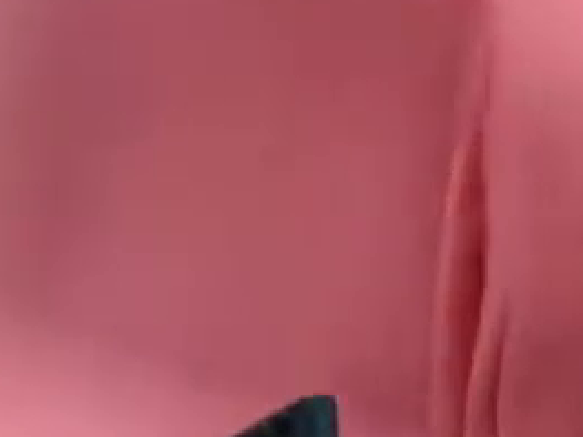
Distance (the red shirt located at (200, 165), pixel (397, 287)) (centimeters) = 2.9
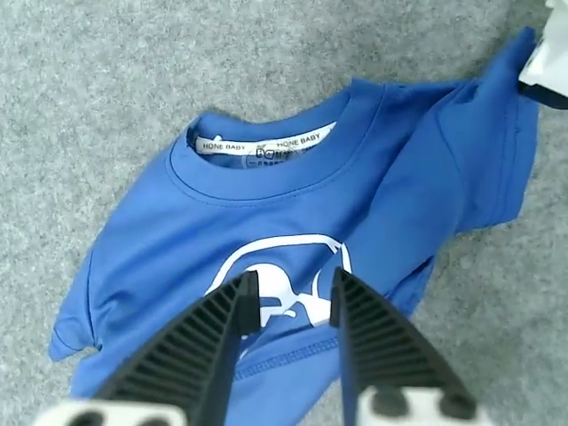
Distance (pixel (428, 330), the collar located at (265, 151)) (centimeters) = 15.4
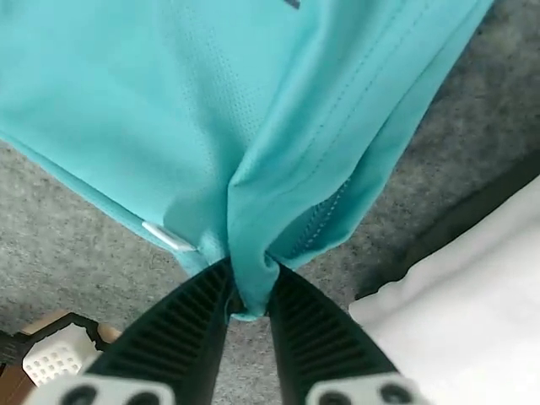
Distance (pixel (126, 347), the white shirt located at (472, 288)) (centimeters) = 11.9
